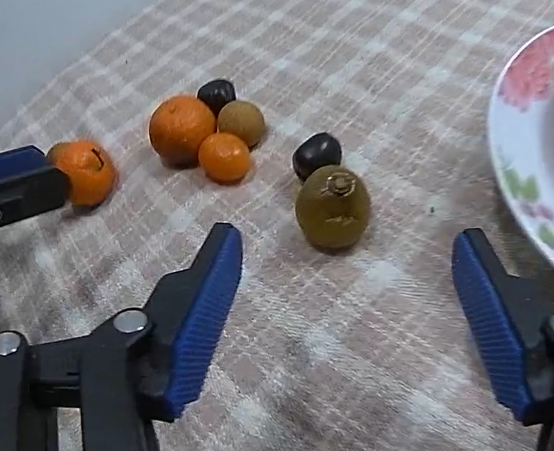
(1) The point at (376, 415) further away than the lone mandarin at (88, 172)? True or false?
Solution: false
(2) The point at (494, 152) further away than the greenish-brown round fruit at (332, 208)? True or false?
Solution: false
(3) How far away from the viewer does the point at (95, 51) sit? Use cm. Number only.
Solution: 37.6
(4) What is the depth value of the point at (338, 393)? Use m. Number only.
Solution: 0.157
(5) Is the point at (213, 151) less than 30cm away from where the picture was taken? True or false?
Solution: true
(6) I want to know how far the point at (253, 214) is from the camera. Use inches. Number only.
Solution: 8.5
